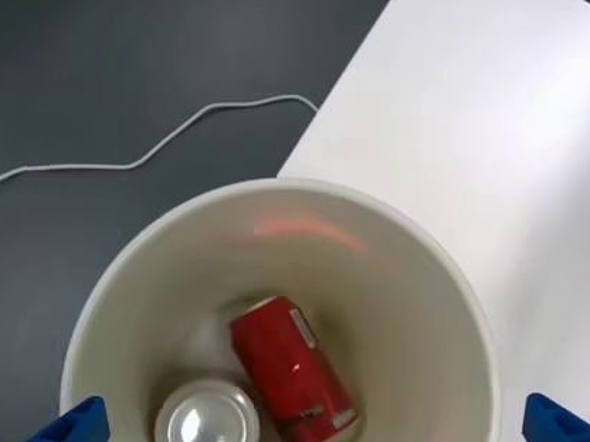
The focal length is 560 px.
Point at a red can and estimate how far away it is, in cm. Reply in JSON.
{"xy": [280, 353], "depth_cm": 42.2}
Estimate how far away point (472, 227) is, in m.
0.563
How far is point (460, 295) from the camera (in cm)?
29.0
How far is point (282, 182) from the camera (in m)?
0.289
